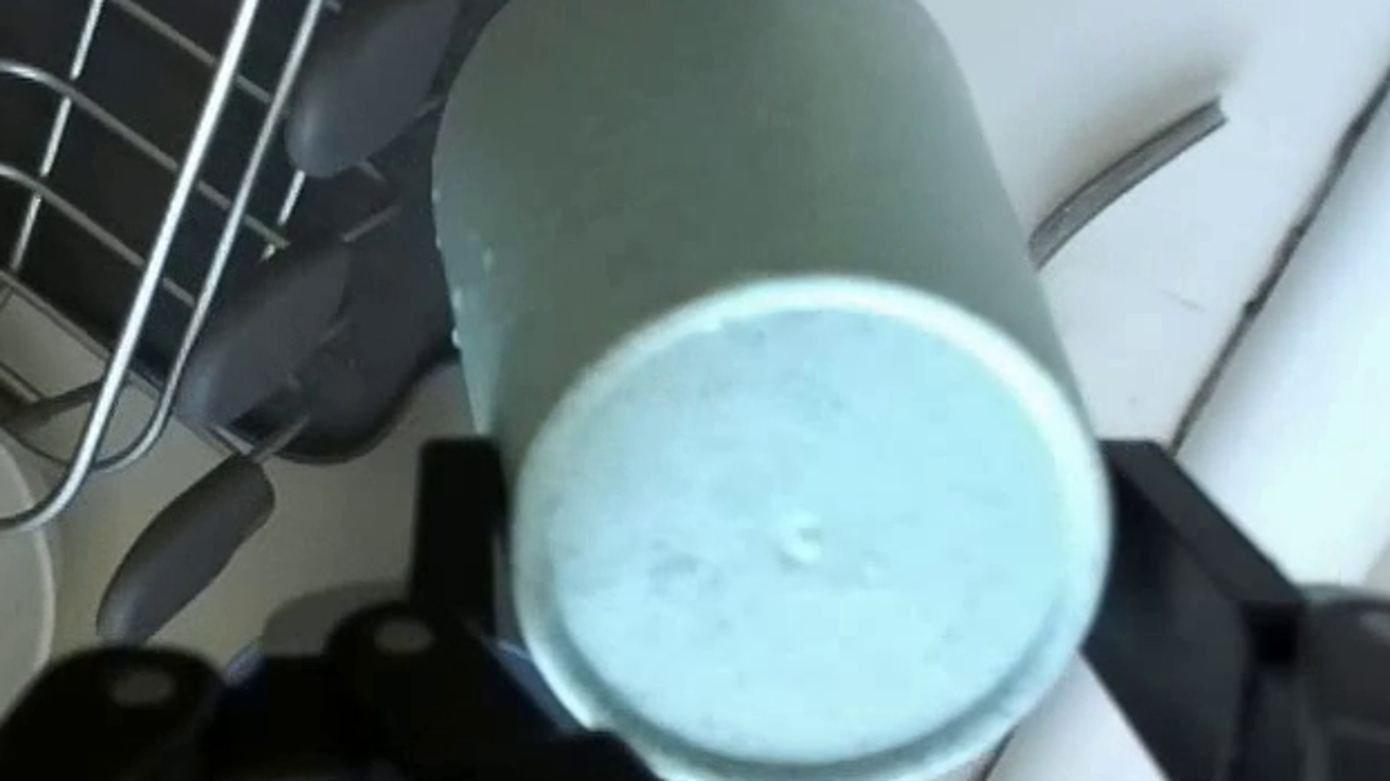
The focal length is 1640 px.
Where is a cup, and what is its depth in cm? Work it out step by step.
Position in the image: (764, 368)
Edges: (477, 416), (1044, 303)
Size in the image = √((1044 - 477)² + (416 - 303)²) = 578 px
Real size ≈ 5.5 cm
Distance from the camera = focal length × real size / size in the image = 1640 × 5.5 / 578 = 15.6 cm
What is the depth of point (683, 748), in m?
0.160
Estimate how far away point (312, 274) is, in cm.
35.2
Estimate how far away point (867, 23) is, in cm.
19.0
